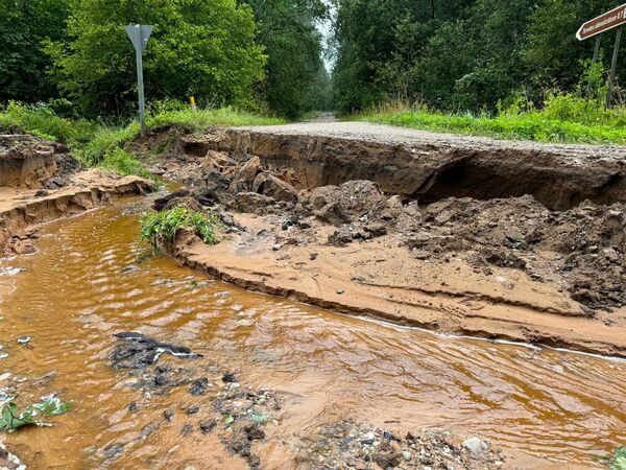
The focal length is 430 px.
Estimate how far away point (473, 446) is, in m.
2.297
